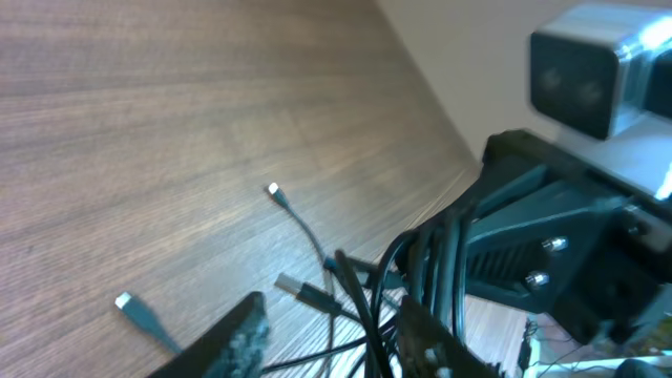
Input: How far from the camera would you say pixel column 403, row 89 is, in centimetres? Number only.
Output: 68.1
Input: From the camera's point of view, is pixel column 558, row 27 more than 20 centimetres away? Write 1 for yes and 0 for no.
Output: 0
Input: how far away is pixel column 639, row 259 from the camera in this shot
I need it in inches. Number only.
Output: 5.4
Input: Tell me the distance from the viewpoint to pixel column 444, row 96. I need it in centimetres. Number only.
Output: 77.6
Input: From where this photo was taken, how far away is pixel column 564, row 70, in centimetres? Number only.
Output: 13.0
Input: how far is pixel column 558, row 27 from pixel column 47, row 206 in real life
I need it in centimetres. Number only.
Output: 30.8
